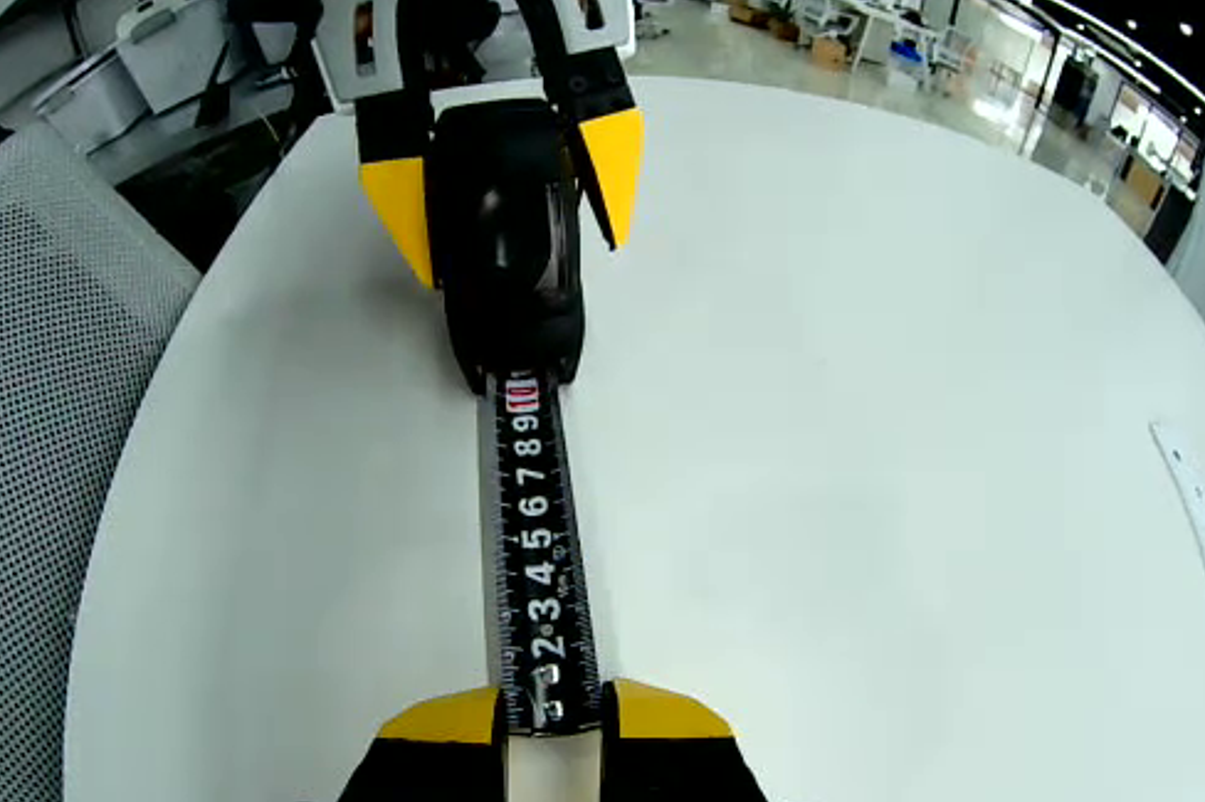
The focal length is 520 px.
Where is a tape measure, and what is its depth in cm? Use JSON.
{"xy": [546, 665], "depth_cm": 11.7}
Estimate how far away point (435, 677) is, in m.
0.127
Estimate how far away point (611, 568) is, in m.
0.144
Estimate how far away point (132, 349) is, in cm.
22.0
